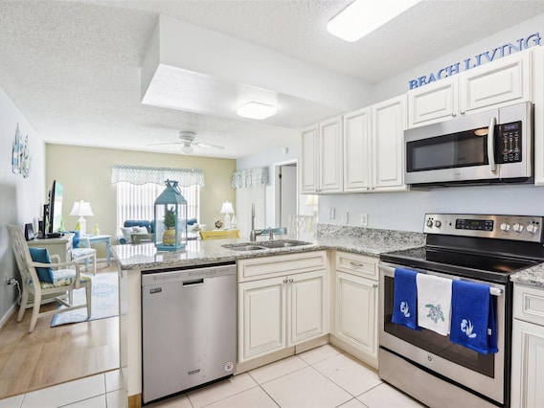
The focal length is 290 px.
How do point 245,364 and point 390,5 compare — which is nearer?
point 390,5

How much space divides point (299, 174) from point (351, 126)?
2989mm

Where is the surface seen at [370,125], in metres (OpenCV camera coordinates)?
(0.84, -0.67, 2.51)

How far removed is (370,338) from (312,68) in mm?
2230

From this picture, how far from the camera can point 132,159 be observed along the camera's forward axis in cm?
669

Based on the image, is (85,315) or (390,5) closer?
(390,5)

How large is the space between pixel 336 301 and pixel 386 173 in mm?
1127

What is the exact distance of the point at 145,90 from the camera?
2.34 m

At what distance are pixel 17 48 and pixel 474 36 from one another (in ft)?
11.3

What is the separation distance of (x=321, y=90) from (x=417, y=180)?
1.13 m

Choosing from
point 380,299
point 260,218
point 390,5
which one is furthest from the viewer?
point 260,218

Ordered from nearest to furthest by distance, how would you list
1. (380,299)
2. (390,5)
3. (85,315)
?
1. (390,5)
2. (380,299)
3. (85,315)

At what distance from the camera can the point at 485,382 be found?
4.90 feet

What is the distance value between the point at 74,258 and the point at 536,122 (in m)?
5.51

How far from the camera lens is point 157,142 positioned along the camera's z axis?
5777mm

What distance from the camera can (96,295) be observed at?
13.1 ft

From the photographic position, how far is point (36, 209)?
487 centimetres

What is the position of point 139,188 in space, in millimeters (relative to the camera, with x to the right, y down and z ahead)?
(-3059, -366, 6813)

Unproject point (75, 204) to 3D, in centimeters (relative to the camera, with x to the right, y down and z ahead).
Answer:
(-381, 1, 573)

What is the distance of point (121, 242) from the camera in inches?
237

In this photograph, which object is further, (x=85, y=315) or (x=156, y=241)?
(x=85, y=315)

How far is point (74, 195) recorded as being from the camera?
6.12 metres

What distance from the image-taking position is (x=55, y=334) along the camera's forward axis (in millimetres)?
2813
